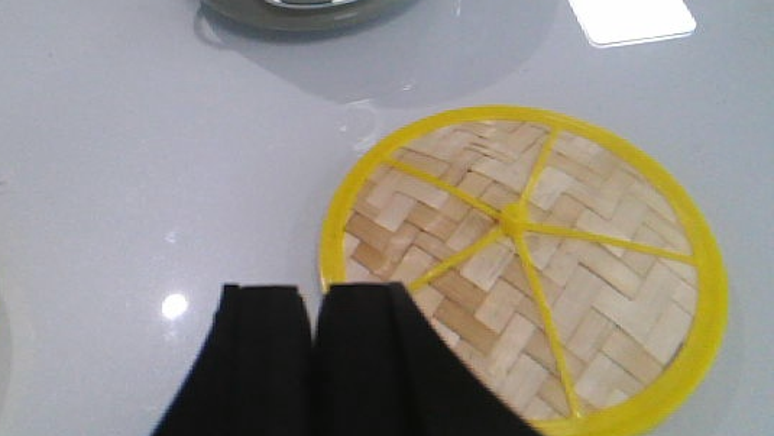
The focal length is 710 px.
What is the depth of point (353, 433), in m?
0.08
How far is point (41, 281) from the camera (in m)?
0.46
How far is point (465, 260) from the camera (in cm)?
39.1
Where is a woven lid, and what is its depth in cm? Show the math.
Location: (557, 257)
Edges: (376, 146), (706, 369)
Apparent size = sqrt((706 - 376)**2 + (369 - 146)**2) = 398 px
Actual size ~ 21.9 cm
Distance = focal length * actual size / apparent size = 710 * 21.9 / 398 = 39.1 cm
